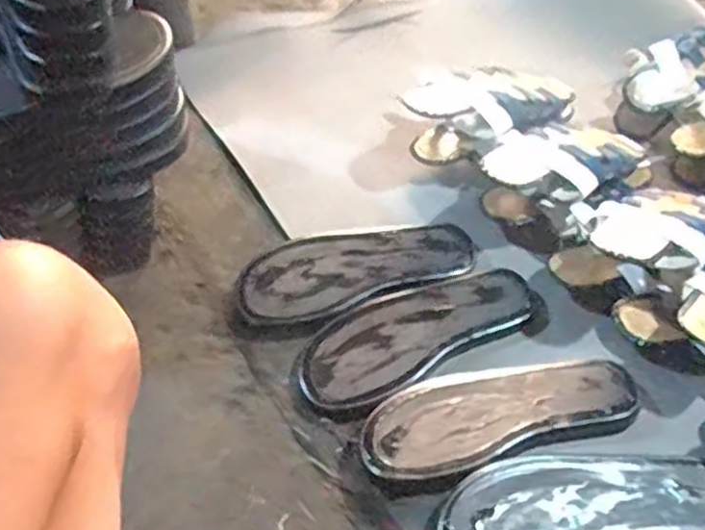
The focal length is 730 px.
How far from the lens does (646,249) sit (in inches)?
27.26

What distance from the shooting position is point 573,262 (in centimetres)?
77.2

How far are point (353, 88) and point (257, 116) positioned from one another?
0.473 ft

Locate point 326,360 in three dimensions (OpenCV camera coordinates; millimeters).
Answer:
(-25, 92, 707)

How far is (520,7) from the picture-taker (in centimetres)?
103.9

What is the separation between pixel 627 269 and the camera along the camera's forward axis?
0.766 meters

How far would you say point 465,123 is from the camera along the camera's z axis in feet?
2.885

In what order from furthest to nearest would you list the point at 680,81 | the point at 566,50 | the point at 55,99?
1. the point at 566,50
2. the point at 680,81
3. the point at 55,99

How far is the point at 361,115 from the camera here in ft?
3.079

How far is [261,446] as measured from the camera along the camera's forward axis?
25.45 inches

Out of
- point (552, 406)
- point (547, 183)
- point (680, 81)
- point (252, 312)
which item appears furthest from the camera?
point (680, 81)

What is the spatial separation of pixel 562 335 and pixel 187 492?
1.292 feet

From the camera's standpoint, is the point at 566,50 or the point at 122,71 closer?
the point at 122,71

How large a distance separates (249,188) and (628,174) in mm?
439

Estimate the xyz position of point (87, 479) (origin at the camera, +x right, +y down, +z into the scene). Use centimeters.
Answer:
(-13.5, 10.9, 37.1)

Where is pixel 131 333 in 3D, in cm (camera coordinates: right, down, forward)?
(-12.1, 3.7, 40.2)

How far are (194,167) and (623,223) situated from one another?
1.556ft

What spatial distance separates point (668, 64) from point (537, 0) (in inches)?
8.60

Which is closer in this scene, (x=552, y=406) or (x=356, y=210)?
(x=552, y=406)

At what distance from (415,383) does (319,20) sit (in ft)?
1.893

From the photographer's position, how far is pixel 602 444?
63.9 centimetres

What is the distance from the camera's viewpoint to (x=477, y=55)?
1.023 metres

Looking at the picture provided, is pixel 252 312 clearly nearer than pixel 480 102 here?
Yes
